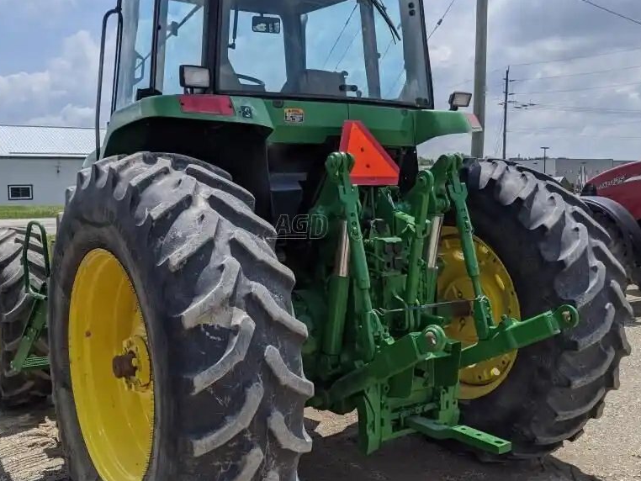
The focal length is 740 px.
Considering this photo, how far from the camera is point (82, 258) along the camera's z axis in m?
3.22

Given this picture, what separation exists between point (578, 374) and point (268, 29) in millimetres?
2281

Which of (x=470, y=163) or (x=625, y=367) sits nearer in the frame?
(x=470, y=163)

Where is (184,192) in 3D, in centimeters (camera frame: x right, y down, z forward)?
(-50, -18, 272)

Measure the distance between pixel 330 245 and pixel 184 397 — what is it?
129 cm

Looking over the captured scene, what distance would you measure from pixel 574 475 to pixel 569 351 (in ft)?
2.63

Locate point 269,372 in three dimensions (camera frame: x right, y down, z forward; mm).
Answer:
(-173, 448, 2512)

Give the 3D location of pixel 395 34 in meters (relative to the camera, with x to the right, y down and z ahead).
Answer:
(0.42, -1.15, 4.14)

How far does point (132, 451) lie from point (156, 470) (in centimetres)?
77

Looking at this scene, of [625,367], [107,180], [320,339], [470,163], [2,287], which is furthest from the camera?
[625,367]

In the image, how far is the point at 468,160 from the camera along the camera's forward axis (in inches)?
162

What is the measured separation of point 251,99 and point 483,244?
1.48 metres

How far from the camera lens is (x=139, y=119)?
343 cm

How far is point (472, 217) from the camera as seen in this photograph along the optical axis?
12.9ft

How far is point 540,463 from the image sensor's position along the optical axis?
4045mm

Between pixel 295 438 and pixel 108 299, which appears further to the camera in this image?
pixel 108 299

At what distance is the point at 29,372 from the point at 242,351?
2.94 meters

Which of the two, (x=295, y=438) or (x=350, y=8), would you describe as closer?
(x=295, y=438)

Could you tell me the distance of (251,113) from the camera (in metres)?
3.23

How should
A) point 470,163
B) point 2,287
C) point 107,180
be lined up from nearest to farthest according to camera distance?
1. point 107,180
2. point 470,163
3. point 2,287

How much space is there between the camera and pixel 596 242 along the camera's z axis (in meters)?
3.85

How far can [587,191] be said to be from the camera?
35.8 ft

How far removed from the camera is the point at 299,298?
139 inches
